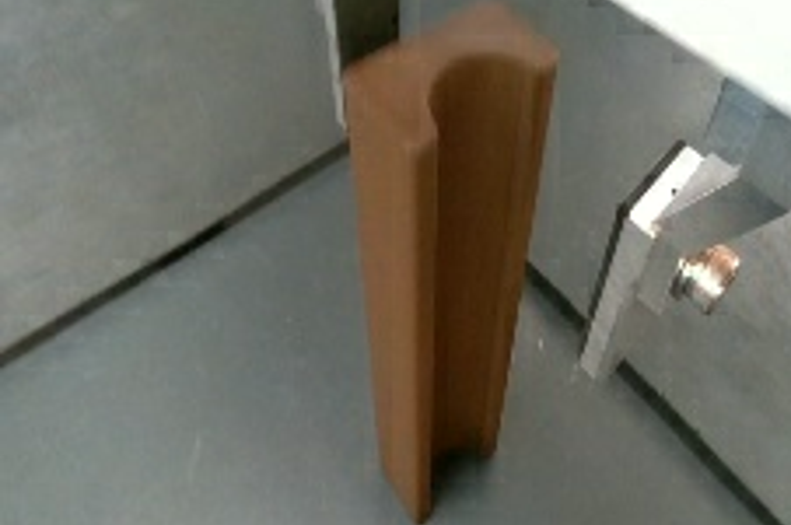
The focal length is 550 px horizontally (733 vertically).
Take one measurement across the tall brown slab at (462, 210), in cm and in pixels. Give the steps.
Actual size ≈ 14.8 cm
Edges: (445, 22), (485, 454)
Size in the image = √((485 - 445)² + (454 - 22)²) = 434 px
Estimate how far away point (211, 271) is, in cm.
30.1
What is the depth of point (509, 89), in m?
0.141
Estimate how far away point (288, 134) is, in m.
0.327
